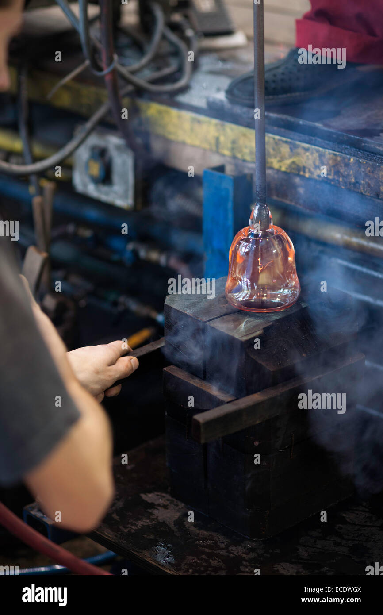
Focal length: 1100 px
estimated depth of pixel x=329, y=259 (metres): 2.2
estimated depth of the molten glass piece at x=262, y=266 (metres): 1.9
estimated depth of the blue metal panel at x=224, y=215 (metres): 2.2
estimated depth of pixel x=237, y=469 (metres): 1.9
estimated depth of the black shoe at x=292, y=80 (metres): 2.2
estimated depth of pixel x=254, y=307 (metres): 1.9
